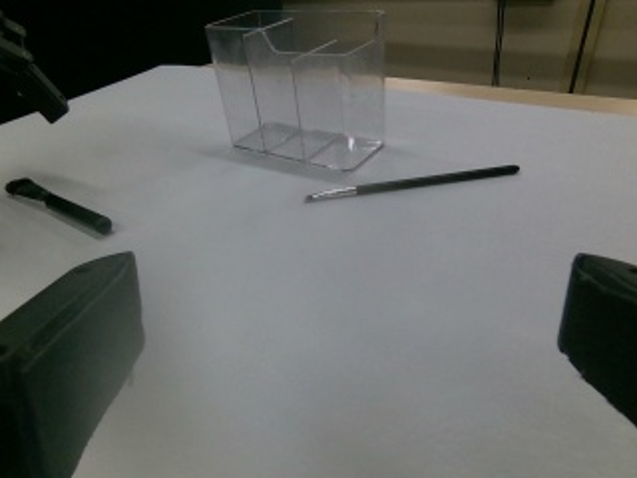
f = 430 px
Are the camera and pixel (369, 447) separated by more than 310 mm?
No
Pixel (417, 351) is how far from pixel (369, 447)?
Roughly 48 mm
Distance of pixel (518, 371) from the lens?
Roughly 176 mm
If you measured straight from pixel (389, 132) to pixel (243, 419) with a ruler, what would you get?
Roughly 278 mm
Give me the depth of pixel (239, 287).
Roughly 234 mm
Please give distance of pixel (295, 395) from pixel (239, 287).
Roughly 76 mm
